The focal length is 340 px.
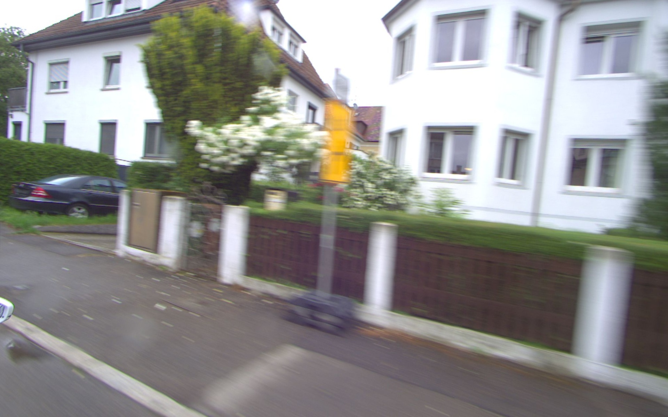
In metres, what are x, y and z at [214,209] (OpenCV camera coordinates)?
(-2.32, -0.15, 6.61)

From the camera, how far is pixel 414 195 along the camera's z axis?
9.76 meters

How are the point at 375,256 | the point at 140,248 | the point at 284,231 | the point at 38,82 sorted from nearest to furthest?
the point at 375,256, the point at 284,231, the point at 140,248, the point at 38,82

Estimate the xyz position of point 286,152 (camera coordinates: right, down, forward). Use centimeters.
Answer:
(-82, -106, 577)

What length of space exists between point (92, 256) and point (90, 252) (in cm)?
40

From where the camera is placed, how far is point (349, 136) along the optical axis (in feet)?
14.0

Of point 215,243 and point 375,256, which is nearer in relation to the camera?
point 375,256

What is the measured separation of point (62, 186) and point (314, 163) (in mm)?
7756

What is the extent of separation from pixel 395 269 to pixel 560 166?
8370mm

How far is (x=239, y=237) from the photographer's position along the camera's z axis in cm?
521

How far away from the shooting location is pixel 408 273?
4.14 meters

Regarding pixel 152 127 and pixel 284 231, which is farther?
pixel 152 127

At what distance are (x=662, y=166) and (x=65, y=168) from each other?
14725mm

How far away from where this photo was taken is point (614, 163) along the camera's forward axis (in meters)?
9.84

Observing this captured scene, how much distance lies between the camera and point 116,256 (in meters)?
6.57

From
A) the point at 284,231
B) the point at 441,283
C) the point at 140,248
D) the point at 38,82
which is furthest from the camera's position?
the point at 38,82

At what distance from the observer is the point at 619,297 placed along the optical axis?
3201 millimetres

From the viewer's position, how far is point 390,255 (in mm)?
4245

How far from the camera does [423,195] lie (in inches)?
392

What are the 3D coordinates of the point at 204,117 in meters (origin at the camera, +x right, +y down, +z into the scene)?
(-2.47, -1.82, 6.46)

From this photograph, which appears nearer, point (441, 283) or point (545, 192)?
point (441, 283)

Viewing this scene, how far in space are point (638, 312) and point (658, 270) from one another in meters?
0.64

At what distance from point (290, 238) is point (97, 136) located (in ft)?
49.6
